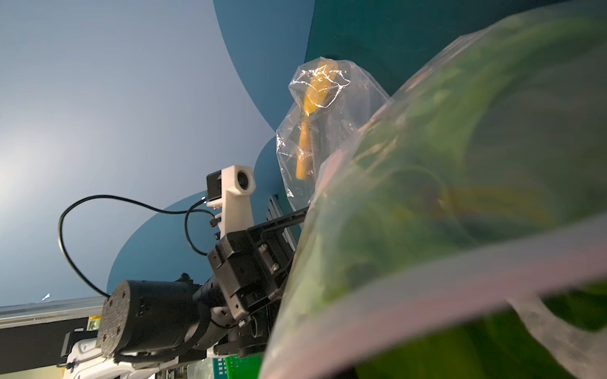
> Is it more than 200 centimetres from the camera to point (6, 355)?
No.
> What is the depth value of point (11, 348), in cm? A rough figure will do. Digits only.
64
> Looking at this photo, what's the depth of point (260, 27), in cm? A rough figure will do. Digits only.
54
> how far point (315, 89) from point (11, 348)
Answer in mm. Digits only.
901
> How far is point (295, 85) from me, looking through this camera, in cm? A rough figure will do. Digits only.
38
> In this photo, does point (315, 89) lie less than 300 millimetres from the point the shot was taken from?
No.
